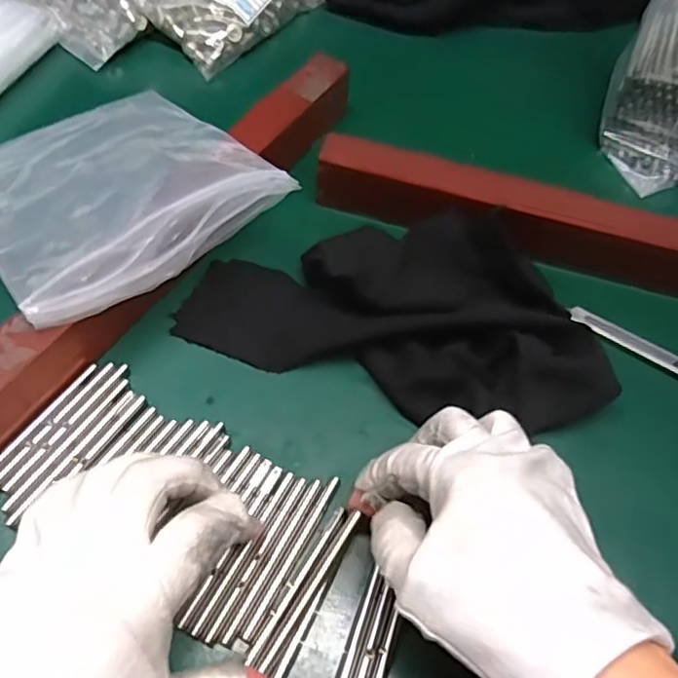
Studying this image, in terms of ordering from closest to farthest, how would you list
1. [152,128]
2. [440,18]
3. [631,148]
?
1. [152,128]
2. [631,148]
3. [440,18]

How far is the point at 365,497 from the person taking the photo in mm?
255

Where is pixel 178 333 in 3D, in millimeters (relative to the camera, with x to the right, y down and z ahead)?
(-87, -3, 332)

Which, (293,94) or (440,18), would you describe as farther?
(440,18)

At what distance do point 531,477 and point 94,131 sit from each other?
0.332 metres

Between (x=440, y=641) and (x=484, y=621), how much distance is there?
0.018 m

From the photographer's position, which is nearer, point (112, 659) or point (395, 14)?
point (112, 659)

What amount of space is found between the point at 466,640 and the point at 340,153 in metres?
0.270

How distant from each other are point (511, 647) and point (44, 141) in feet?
1.255

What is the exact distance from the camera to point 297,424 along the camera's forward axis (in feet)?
1.017

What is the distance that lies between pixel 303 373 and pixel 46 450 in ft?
0.425

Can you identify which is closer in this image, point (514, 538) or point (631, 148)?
point (514, 538)

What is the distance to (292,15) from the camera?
49.7 cm

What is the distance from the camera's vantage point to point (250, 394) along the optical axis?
318mm

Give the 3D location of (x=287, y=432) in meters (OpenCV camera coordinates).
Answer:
(-0.026, 0.047, 0.307)

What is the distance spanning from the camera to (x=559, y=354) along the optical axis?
31.1 centimetres

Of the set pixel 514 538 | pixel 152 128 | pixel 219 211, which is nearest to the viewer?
pixel 514 538

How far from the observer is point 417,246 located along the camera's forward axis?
1.120 feet

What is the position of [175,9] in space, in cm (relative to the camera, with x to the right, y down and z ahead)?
(-12.1, -24.4, 45.3)

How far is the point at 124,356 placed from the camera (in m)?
0.321

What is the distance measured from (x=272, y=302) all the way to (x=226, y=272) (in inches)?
1.31

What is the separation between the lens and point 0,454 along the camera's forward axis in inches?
11.25

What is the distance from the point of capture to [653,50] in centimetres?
39.5
